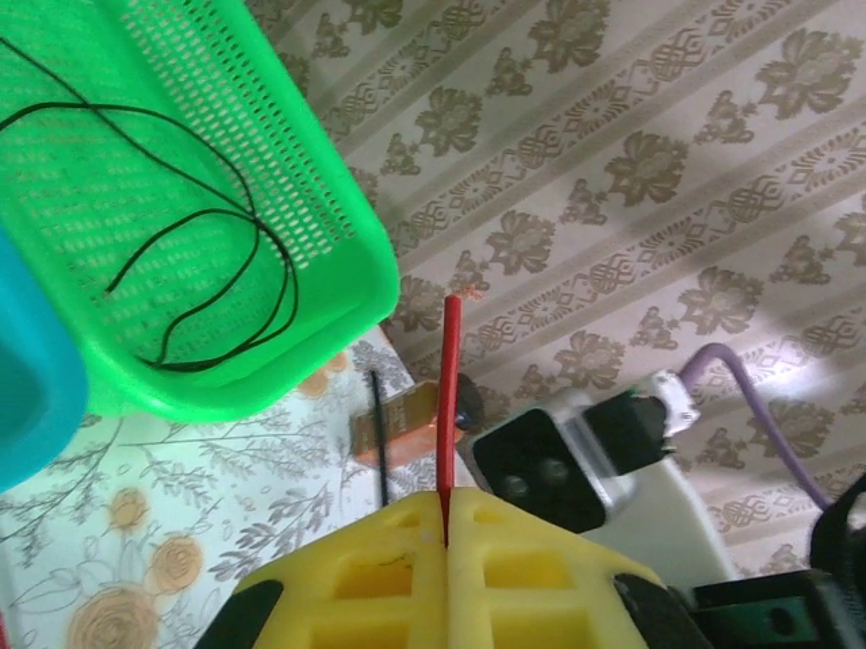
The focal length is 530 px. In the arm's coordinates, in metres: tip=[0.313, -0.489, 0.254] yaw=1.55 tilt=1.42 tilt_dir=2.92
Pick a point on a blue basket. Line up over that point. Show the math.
Blue basket: at (43, 381)
Where the gripper would land: below the image
Gap right in the image ≈ -0.053 m
Gap up in the image ≈ 0.067 m
Image right, in the arm's axes = (cos(yaw), sin(yaw)) = (cos(1.55), sin(1.55)) = (0.021, 1.000)
Image up, in the arm's axes = (-sin(yaw), cos(yaw)) = (-1.000, 0.021)
Move = gap right · image right + gap up · image up = -0.053 · (0.021, 1.000) + 0.067 · (-1.000, 0.021) = (-0.068, -0.052) m
Goal = tip + move = (0.313, -0.489) + (-0.068, -0.052) = (0.245, -0.541) m
Distance to move = √((-0.068)² + (-0.052)²) = 0.086 m
Already lined up (within 0.02 m)? 0.086 ≥ 0.02, so no
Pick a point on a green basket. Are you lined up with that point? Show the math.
Green basket: at (85, 199)
Where the gripper would land: below the image
Gap right in the image ≈ -0.089 m
Gap up in the image ≈ 0.251 m
Image right, in the arm's axes = (cos(yaw), sin(yaw)) = (cos(1.55), sin(1.55)) = (0.021, 1.000)
Image up, in the arm's axes = (-sin(yaw), cos(yaw)) = (-1.000, 0.021)
Move = gap right · image right + gap up · image up = -0.089 · (0.021, 1.000) + 0.251 · (-1.000, 0.021) = (-0.253, -0.084) m
Goal = tip + move = (0.313, -0.489) + (-0.253, -0.084) = (0.060, -0.573) m
Distance to move = √((-0.253)² + (-0.084)²) = 0.267 m
Lined up (within 0.02 m)? 0.267 ≥ 0.02, so no
